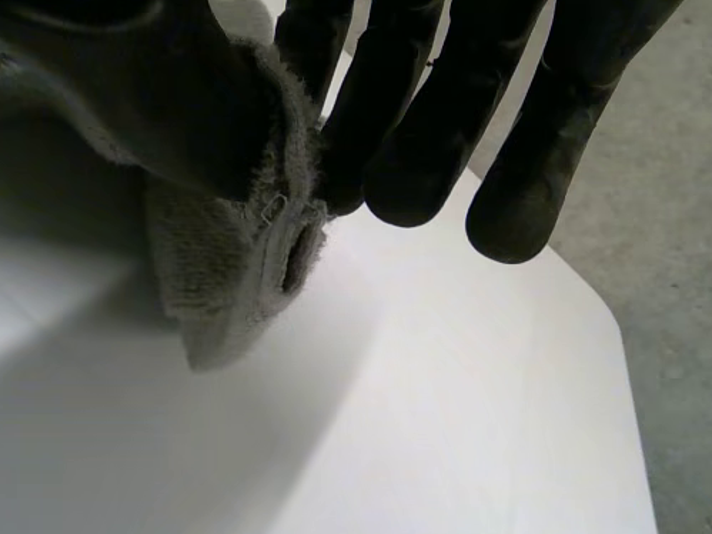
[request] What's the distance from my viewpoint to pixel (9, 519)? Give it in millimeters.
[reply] Somewhere near 134 millimeters.
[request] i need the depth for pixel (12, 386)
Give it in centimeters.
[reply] The depth is 15 centimeters.
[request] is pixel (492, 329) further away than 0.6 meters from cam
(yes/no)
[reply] No.
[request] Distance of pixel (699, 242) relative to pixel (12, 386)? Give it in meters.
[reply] Estimated: 0.64 meters.
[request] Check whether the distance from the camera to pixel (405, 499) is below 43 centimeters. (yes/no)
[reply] Yes.
